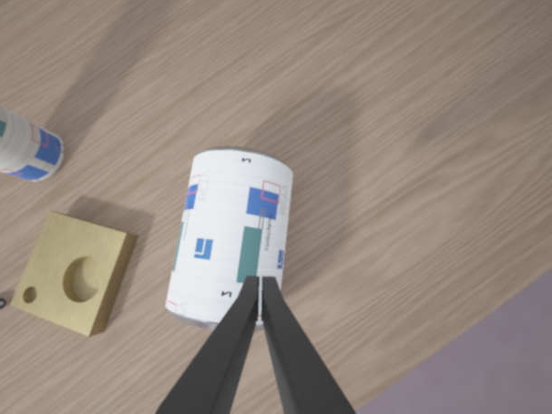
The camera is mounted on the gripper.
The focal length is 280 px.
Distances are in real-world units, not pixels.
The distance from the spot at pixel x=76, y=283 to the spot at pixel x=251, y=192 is 186 millimetres.
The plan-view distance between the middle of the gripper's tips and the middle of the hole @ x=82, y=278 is 162 millimetres.
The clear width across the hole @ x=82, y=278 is 37 millimetres.
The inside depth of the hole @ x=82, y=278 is 11 millimetres.
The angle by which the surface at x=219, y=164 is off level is 9°.
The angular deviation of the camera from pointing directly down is 13°.
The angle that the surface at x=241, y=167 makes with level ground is 14°.
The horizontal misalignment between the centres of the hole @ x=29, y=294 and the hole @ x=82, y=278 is 49 millimetres.
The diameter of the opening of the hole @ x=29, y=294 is 14 millimetres.
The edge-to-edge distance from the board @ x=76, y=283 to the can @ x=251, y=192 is 62 millimetres.
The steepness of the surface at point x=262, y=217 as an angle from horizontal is 41°.
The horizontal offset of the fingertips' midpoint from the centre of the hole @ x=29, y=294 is 210 millimetres.
